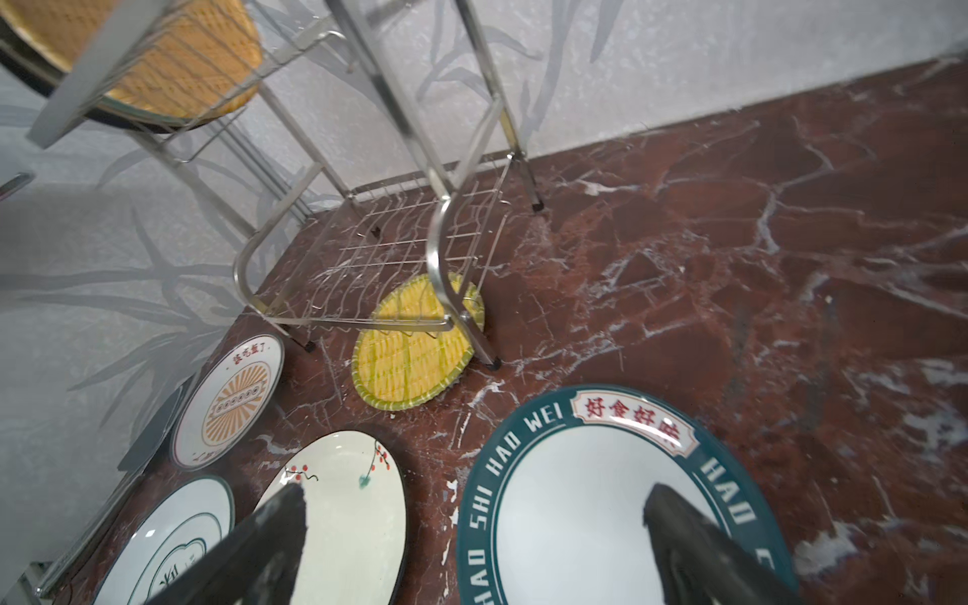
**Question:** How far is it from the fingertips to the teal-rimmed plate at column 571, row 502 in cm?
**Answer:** The gap from the gripper tips to the teal-rimmed plate at column 571, row 502 is around 19.8cm.

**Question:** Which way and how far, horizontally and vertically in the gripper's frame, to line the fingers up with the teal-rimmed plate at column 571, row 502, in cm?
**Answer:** The alignment correction needed for the teal-rimmed plate at column 571, row 502 in the end effector's frame is 7.7cm right and 15.0cm down.

